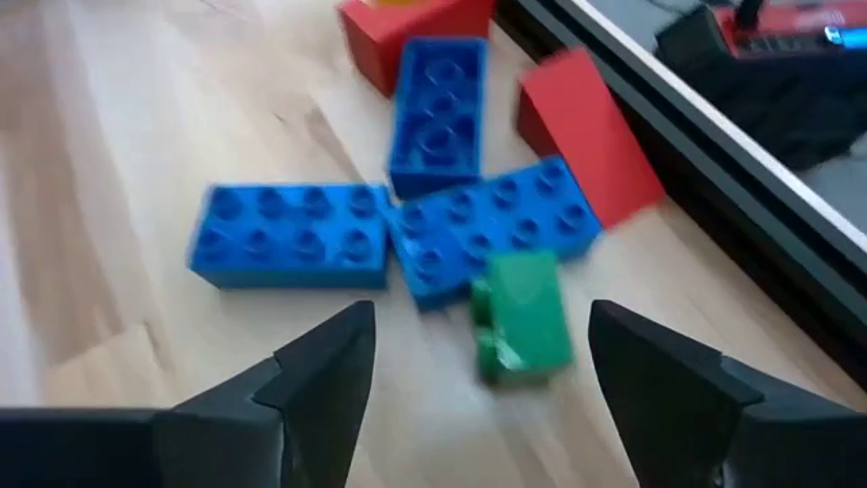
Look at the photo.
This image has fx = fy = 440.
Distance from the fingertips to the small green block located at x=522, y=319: 1.4 cm.
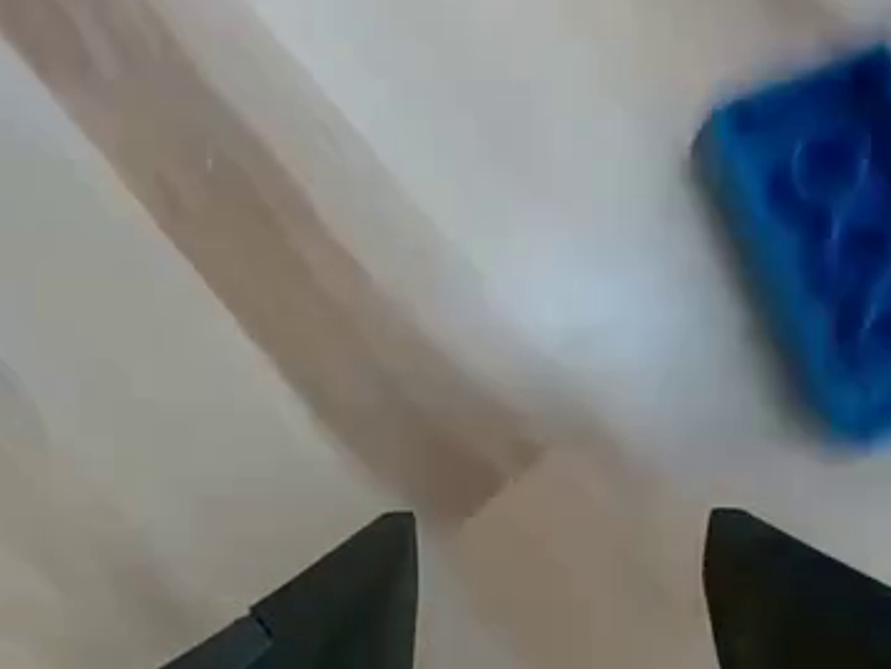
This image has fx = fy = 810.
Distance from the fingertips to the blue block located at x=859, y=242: 7.4 cm.
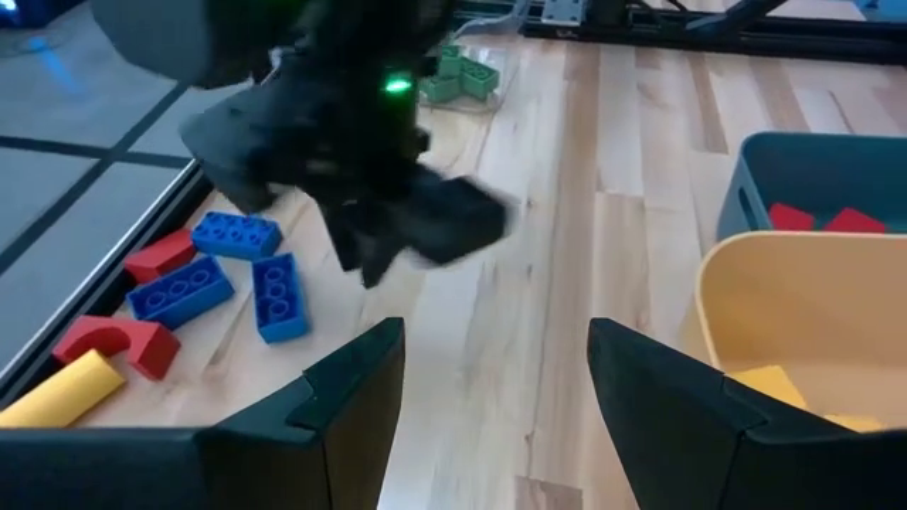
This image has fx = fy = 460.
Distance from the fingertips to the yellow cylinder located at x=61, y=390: 31.4 cm.
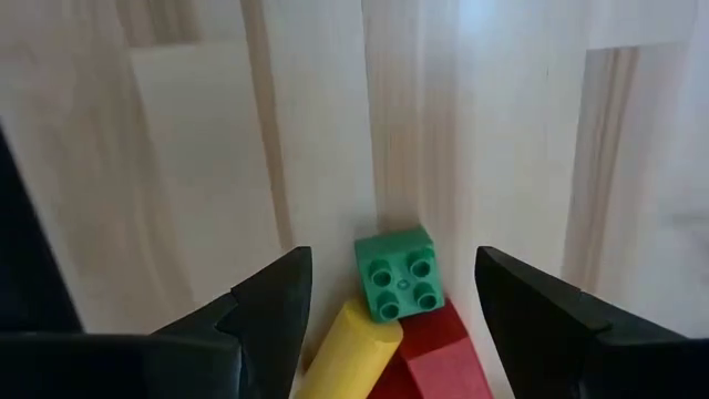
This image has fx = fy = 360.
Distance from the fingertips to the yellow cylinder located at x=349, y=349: 6.8 cm.
